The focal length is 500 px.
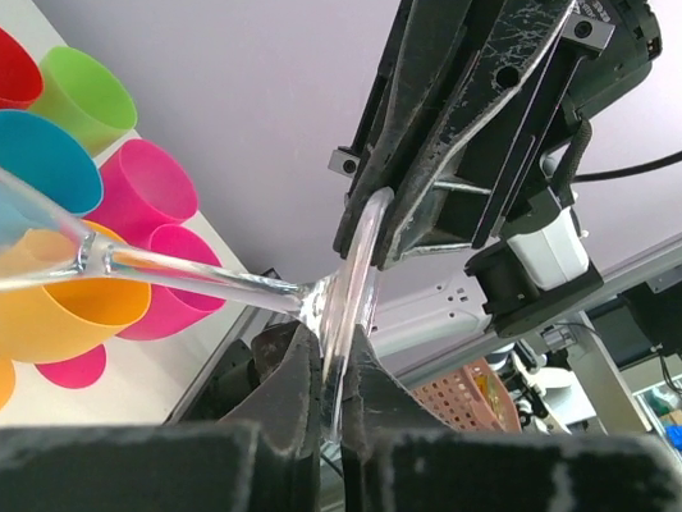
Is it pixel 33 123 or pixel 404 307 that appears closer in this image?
pixel 33 123

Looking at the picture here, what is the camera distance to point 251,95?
0.767m

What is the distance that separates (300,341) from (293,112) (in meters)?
0.689

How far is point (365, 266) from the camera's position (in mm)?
132

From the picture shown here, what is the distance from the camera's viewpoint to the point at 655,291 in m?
0.882

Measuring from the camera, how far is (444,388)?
0.958 m

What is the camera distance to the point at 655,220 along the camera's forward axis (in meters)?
0.728

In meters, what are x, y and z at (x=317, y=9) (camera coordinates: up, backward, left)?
(0.347, -0.710, 0.033)

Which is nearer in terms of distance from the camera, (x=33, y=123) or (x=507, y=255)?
(x=33, y=123)

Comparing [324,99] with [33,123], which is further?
[324,99]

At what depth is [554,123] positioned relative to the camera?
0.292 metres

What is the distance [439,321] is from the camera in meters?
0.535

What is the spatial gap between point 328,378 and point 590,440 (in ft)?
0.295

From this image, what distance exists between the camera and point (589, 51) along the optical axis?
0.612ft

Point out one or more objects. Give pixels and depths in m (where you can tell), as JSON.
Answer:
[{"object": "coloured cups", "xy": [36, 170], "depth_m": 0.364}, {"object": "wine glass", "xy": [183, 273]}]

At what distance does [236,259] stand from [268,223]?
85 mm

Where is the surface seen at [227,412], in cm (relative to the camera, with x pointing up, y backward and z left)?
(-2.6, -8.2, 1.9)

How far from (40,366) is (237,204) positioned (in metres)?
0.454
